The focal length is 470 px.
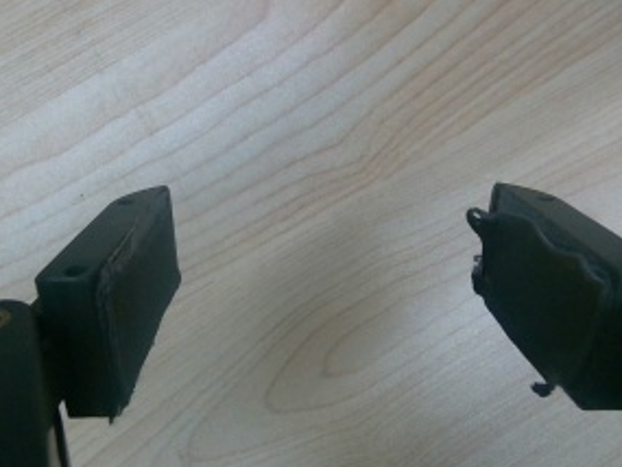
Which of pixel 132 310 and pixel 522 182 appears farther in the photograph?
pixel 522 182

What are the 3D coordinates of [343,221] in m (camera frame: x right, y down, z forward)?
(0.011, -0.004, 0.160)

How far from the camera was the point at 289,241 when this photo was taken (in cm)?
15.9

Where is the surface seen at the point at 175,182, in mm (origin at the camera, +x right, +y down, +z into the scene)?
(-46, -18, 161)

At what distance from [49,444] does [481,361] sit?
135 mm

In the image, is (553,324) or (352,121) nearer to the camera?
(553,324)

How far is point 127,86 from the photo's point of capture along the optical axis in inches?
6.48

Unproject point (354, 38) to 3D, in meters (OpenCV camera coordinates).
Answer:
(0.015, -0.070, 0.167)

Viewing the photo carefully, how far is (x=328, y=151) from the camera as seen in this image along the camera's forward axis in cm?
16.3

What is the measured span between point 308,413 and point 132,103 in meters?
0.122

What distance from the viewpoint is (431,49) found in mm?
167

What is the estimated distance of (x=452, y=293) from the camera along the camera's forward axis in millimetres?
158

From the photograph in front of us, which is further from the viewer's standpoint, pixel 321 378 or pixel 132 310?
pixel 321 378

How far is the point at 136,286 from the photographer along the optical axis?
8.5cm

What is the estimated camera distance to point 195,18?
0.550 ft

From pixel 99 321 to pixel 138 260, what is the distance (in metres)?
0.017

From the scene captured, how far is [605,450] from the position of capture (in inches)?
6.01

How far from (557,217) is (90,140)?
146 millimetres

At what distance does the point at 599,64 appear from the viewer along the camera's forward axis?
0.167 metres

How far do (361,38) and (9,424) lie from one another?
156mm
